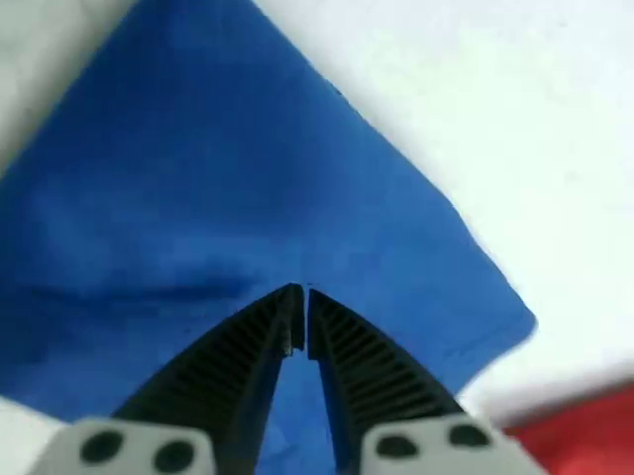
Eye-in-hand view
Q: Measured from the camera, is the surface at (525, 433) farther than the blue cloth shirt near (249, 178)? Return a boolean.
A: True
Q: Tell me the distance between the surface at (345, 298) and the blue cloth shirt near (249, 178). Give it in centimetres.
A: 6.2 cm
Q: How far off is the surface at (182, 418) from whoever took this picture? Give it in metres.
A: 0.082 m
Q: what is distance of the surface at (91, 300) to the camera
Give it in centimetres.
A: 16.9 cm
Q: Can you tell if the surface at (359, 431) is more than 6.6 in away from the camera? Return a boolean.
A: False
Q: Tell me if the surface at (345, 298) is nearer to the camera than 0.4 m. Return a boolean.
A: True
